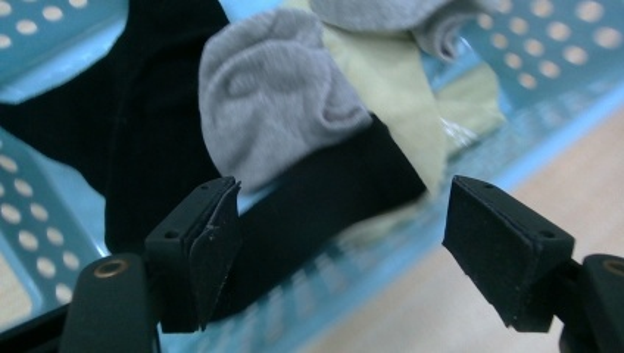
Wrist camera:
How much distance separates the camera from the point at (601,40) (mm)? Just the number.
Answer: 151
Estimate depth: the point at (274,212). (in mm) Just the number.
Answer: 161
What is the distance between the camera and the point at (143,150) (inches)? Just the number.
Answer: 6.8
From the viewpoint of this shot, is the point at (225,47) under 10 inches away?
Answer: Yes.
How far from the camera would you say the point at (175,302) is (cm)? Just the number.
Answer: 6.8
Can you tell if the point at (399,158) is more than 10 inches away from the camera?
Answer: No.
